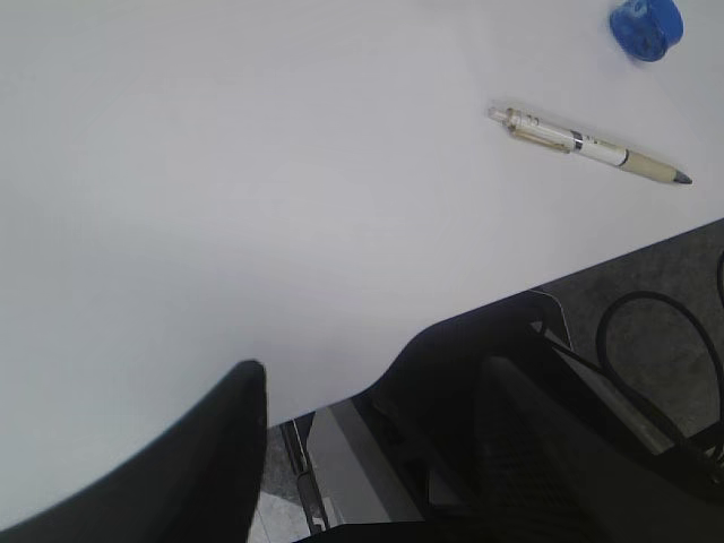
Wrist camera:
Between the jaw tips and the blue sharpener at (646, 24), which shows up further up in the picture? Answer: the blue sharpener at (646, 24)
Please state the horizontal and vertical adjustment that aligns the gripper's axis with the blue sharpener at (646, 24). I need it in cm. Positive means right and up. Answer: [+16.9, +8.0]
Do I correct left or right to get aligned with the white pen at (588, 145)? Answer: right
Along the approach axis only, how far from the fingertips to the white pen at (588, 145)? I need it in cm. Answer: 25.7
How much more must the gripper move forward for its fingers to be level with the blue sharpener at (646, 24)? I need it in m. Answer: 0.271
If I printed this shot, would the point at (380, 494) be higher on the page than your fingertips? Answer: no
